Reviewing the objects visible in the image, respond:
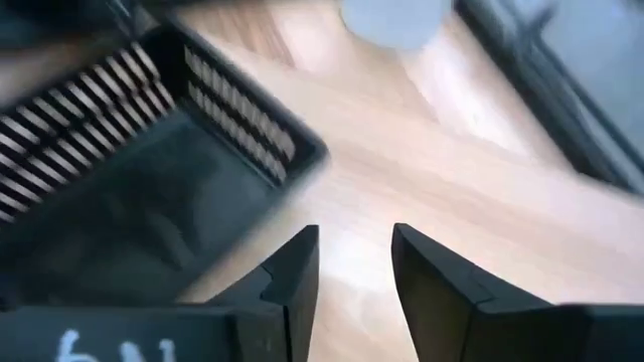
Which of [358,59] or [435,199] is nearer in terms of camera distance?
[435,199]

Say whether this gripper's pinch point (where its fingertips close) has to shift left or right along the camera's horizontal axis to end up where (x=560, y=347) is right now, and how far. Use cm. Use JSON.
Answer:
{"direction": "right", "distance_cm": 1.8}

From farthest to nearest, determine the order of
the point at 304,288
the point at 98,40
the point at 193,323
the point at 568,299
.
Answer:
the point at 98,40
the point at 568,299
the point at 304,288
the point at 193,323

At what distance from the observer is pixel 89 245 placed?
19.3 cm

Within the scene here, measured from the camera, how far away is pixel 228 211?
21.3cm

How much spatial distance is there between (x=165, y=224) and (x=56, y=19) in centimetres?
20.1

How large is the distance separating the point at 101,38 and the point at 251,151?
0.579ft

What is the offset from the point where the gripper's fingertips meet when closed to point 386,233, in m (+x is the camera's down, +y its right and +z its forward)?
(0.016, 0.033, 0.110)

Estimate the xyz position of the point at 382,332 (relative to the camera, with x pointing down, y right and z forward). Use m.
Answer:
(0.089, 0.036, 0.194)

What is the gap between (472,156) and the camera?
9.32 inches

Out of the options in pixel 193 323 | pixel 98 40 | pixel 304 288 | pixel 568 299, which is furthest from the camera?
pixel 98 40

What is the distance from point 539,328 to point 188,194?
0.683ft

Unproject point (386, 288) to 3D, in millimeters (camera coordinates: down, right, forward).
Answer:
(67, 41, 205)

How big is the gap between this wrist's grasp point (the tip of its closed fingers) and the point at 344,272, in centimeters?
10.4

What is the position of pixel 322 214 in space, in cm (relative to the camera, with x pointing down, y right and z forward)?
(2.2, 0.0, 22.0)

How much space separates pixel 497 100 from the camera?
305 mm

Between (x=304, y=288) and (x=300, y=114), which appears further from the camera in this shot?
(x=300, y=114)

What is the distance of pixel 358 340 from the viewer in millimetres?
190

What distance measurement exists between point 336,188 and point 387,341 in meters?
0.10

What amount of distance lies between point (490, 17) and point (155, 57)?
333mm

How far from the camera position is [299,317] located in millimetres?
69

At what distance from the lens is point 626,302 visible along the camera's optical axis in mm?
205

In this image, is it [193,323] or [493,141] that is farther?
[493,141]

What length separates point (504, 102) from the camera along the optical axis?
0.30m

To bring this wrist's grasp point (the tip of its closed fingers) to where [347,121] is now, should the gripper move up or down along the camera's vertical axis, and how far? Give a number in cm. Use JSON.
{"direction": "up", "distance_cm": 6.6}

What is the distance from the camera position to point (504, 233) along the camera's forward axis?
0.712 feet

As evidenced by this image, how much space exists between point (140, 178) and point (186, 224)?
0.151 feet
